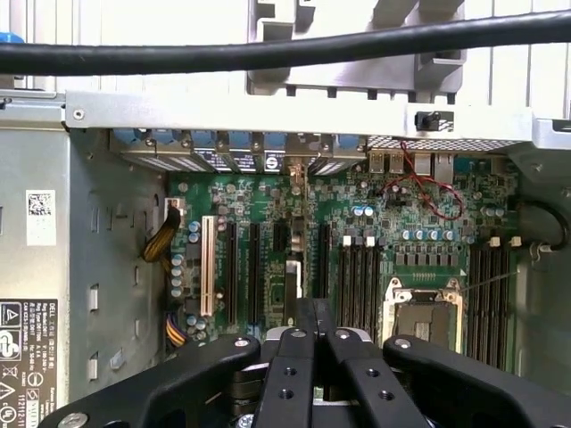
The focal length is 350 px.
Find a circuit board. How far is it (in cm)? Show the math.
Pixel: (340, 213)
Opposite edges: (173, 263), (504, 244)
Size in the image = √((504 - 173)² + (263 - 244)²) = 332 px
True size ≈ 29.7 cm
Depth = focal length × true size / size in the image = 350 × 29.7 / 332 = 31.3 cm
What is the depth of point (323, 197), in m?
0.318
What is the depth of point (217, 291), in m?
0.310
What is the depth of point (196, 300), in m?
0.307
